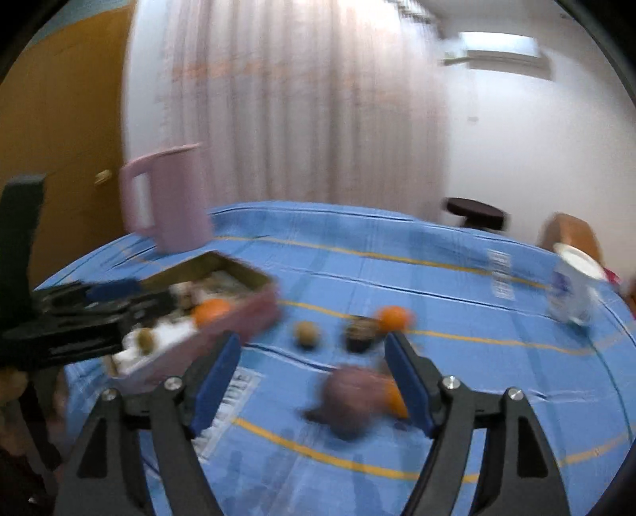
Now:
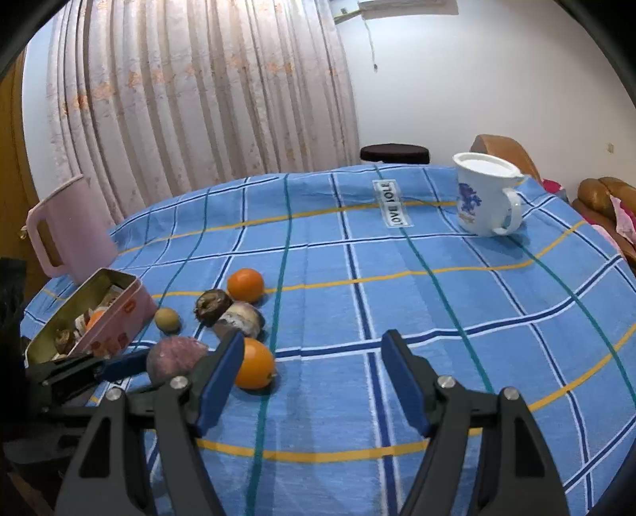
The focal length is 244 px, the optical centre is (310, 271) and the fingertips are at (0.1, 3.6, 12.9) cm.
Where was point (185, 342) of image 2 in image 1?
[365, 373]
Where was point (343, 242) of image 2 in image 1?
[463, 300]
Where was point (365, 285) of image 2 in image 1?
[485, 345]
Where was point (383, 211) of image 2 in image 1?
[493, 280]
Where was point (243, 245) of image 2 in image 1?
[373, 277]
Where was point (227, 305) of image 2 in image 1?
[382, 336]
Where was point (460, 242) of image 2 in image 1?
[548, 324]
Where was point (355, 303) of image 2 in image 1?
[479, 359]
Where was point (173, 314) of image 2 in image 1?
[313, 330]
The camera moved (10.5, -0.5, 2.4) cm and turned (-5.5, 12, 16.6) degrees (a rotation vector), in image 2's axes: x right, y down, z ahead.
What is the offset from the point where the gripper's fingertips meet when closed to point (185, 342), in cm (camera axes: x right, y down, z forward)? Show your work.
Same point in image 1: (365, 373)
Lens distortion: too large to triangulate
Estimated depth ~ 14.9 cm
Right of the camera ~ -8.8 cm
Down from the camera ~ 4.9 cm
Offset = (right, down, depth) - fingertips = (-8.8, 4.9, 14.9) - (0.1, 3.6, 12.9) = (-8.9, 1.3, 2.0) cm
If I closed now, would that point be between the fingertips? no
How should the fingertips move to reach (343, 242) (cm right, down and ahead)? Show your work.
Same point in image 1: (463, 300)
Lens distortion: too large to triangulate
Estimated depth ~ 29.5 cm
Right of the camera = (x - centre x) * depth / focal length = (343 - 310) * 29.5 / 244 = 4.0 cm
Down from the camera = (y - centre y) * depth / focal length = (242 - 271) * 29.5 / 244 = -3.5 cm
Offset = (right, down, depth) - fingertips = (4.0, -3.5, 29.5) - (0.1, 3.6, 12.9) = (3.9, -7.1, 16.6) cm
If I closed now, would that point be between the fingertips? no
